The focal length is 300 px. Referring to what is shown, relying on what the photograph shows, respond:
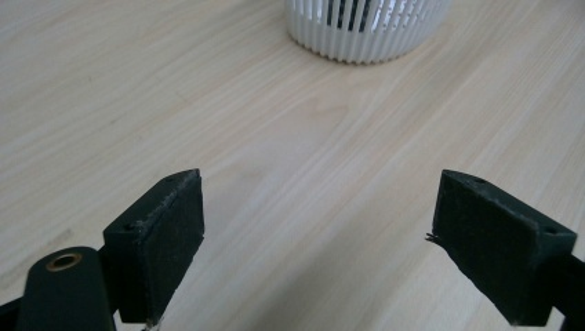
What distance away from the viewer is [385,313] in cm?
15.0

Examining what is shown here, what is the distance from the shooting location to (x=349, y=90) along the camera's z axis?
225 millimetres

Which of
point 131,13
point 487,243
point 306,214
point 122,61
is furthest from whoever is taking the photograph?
point 131,13

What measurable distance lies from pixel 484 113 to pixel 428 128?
1.84 inches

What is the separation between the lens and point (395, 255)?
164 millimetres

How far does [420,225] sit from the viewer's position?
0.17m

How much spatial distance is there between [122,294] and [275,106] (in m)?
0.17

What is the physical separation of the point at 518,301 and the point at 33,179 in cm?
24.4

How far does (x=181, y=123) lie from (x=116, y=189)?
60 millimetres

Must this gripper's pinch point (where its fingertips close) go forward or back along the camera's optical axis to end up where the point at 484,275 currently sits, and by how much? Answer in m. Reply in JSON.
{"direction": "back", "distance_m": 0.037}

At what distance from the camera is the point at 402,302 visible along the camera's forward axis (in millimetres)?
152

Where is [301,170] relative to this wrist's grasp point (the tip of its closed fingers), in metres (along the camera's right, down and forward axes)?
(-0.004, -0.005, 0.077)

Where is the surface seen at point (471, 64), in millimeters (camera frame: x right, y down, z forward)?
(145, -83, 242)

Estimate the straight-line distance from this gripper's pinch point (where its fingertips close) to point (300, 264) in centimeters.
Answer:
6.6

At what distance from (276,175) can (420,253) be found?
0.09 metres

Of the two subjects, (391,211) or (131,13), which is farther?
(131,13)

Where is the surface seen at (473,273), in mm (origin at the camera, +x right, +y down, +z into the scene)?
(49, 29, 80)

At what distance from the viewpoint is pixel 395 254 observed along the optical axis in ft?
0.54

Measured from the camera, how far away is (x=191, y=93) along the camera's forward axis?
22.3 centimetres

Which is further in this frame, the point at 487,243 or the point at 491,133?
the point at 491,133

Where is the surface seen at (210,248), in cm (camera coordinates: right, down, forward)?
(-4.5, 4.6, 16.5)

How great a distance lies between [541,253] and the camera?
6.3 cm

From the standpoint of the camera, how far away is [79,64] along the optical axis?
0.783 feet

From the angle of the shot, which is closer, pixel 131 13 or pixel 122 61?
pixel 122 61

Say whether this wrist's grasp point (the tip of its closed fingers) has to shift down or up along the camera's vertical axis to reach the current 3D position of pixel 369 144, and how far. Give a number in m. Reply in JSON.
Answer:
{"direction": "up", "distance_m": 0.022}

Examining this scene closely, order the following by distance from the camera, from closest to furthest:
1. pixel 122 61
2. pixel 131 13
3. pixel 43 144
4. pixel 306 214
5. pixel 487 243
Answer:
pixel 487 243 → pixel 306 214 → pixel 43 144 → pixel 122 61 → pixel 131 13

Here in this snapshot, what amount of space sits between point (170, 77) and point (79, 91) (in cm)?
6.7
